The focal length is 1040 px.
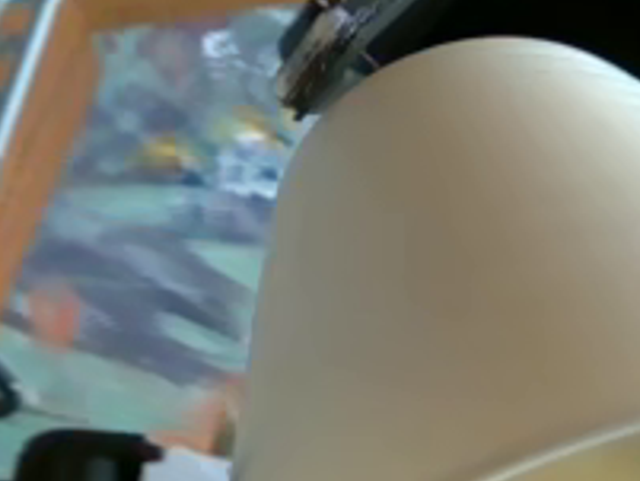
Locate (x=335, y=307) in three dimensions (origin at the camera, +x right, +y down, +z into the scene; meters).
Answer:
(0.001, 0.005, 0.083)

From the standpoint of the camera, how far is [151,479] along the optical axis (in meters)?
0.49

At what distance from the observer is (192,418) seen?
1.27m

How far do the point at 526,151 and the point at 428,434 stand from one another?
3.4cm

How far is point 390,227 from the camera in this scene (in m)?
0.09

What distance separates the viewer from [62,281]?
1.16 m

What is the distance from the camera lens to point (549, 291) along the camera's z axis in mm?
71

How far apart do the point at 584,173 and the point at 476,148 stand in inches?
0.48

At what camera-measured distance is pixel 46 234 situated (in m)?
1.12

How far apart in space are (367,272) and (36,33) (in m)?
0.56

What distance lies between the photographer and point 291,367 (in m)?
0.08

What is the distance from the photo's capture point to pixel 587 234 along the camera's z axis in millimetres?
76

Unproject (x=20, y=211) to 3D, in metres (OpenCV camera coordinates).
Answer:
(-0.228, -0.022, 0.770)

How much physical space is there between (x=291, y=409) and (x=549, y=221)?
0.93 inches

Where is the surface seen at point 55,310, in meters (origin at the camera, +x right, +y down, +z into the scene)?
(-0.308, 0.081, 1.188)

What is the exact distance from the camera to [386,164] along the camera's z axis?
100 millimetres
